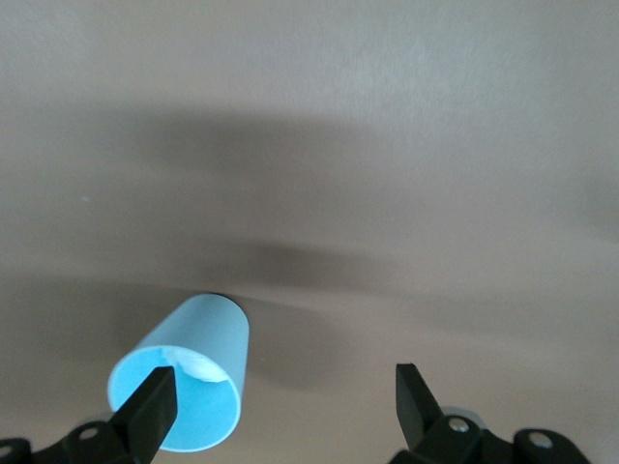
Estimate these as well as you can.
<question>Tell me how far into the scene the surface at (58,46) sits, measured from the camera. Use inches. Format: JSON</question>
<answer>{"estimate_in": 9.1}</answer>
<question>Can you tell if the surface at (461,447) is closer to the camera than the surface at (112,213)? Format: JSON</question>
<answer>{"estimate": true}</answer>
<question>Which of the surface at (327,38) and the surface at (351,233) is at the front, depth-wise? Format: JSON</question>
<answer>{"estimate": "surface at (327,38)"}</answer>
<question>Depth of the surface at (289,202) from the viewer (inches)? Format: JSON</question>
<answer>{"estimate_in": 10.1}</answer>
